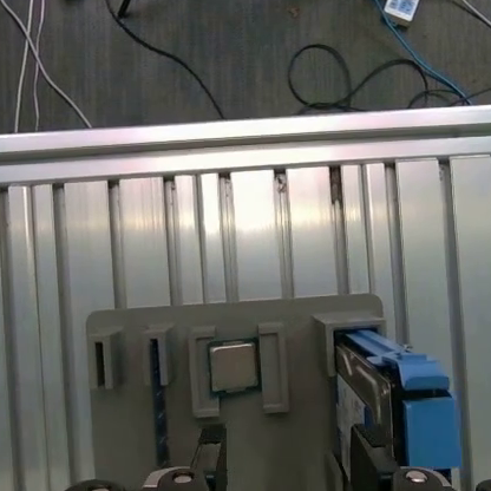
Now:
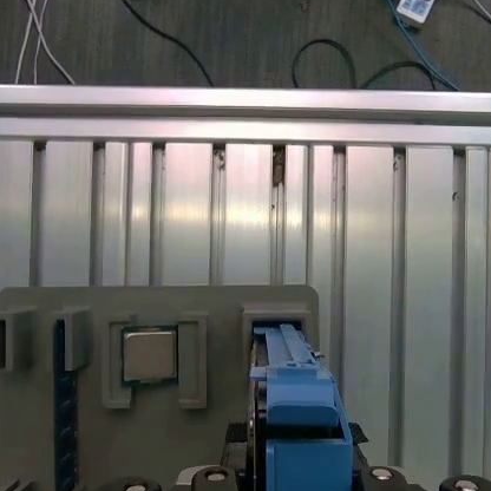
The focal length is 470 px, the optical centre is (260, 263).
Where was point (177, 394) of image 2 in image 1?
[261, 401]
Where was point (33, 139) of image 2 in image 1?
[107, 179]
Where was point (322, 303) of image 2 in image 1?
[386, 310]
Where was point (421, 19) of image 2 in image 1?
[409, 17]
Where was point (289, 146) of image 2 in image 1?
[344, 167]
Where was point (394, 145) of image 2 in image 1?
[439, 158]
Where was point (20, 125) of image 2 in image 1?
[93, 167]
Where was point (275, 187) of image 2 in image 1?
[333, 204]
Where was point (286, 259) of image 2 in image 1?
[350, 270]
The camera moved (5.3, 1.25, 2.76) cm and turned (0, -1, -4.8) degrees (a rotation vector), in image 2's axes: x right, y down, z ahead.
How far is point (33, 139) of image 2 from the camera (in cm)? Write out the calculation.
Match in image 1: (107, 179)
Lens distortion: small
With the camera's turn undone = (107, 179) rotated by (0, 1, 4.8) degrees = (124, 167)
Shift in x = 124 - 33 = 91 px
Pixels from centre = 124 - 260 = -136 px
Depth = (focal length · move right - pixels from centre · move ahead) / shift = (470 · 5.3 - (-136) · 2.76) / 91 = (2491 - (-375.36)) / 91 = 2866.36 / 91 = 31.5 cm
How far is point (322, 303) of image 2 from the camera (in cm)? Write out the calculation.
Match in image 1: (386, 310)
Lens distortion: small
With the camera's turn undone = (386, 310) rotated by (0, 1, 4.8) degrees = (390, 321)
Shift in x = 390 - 322 = 68 px
Pixels from centre = 390 - 260 = 130 px
Depth = (focal length · move right - pixels from centre · move ahead) / shift = (470 · 5.3 - 130 · 2.76) / 68 = (2491 - 358.8) / 68 = 2132.2 / 68 = 31.4 cm
